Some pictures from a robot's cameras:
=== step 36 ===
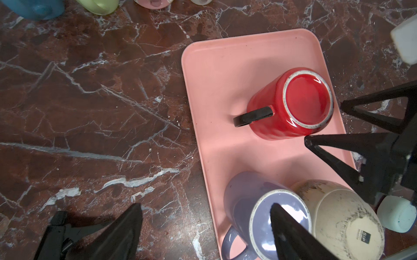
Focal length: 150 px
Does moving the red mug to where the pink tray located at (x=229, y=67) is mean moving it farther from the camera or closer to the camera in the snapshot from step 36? farther
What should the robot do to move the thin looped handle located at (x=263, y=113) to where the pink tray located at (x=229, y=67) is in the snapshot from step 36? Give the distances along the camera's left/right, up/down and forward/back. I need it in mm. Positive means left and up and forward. 32, 86, 76
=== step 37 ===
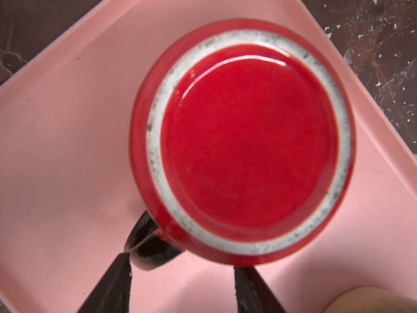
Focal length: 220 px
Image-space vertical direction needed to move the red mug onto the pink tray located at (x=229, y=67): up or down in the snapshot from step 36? up
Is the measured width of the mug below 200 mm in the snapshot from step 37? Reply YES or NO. YES
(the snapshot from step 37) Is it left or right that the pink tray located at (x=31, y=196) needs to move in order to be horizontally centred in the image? right
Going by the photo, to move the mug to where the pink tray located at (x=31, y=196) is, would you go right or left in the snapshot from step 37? left
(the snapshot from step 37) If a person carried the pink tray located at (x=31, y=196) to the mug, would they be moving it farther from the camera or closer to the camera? closer
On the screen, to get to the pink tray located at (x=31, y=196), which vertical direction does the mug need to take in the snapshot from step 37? down
